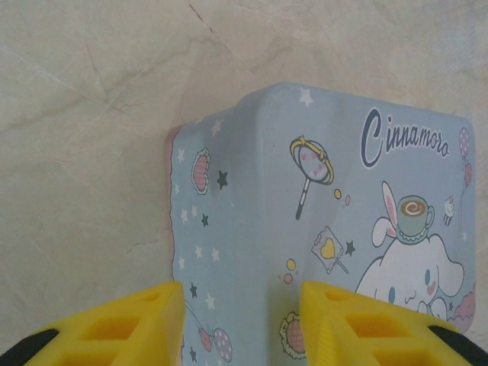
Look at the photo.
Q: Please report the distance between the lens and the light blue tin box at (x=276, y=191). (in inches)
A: 3.5 inches.
